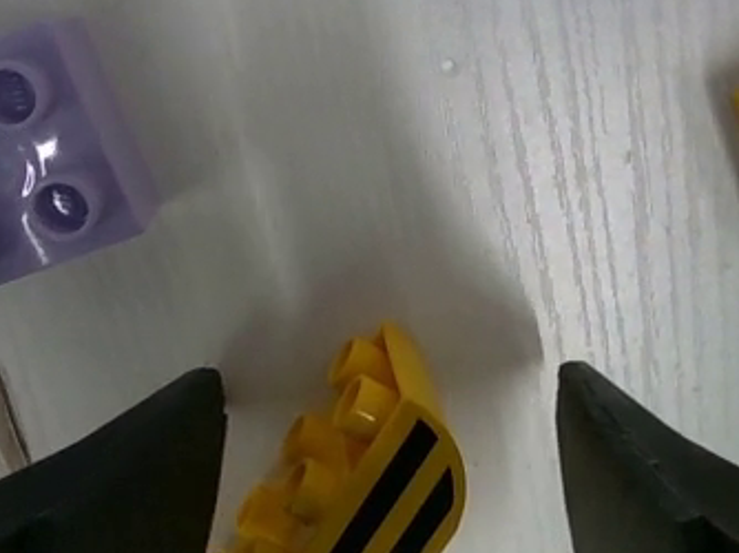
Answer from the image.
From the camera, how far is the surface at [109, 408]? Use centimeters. The camera is 15.4 cm from the surface at [109, 408].
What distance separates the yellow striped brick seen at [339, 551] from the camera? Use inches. 4.9 in from the camera.
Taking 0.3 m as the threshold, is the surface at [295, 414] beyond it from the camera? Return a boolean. False
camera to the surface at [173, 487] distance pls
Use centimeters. 12.0 cm from the camera.
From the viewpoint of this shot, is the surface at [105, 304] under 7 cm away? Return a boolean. False
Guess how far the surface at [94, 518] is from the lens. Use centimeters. 9.3 cm from the camera.
